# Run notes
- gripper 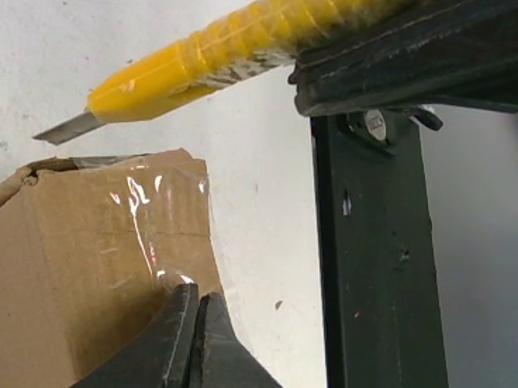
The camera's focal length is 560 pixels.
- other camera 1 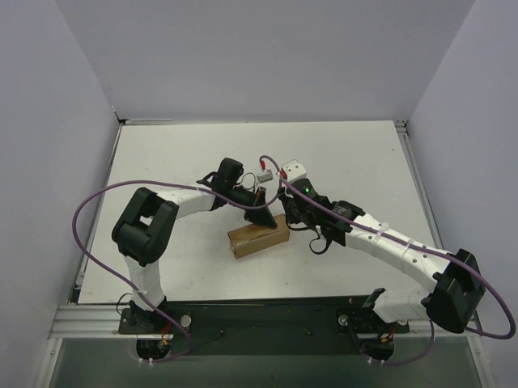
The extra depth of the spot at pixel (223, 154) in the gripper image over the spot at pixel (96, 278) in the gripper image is 7.2 in.
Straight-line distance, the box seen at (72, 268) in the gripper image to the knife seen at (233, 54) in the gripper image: 2.5 in.
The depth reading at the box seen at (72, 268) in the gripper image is 5.1 in.
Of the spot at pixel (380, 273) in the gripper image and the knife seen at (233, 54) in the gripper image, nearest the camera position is the knife seen at (233, 54) in the gripper image.
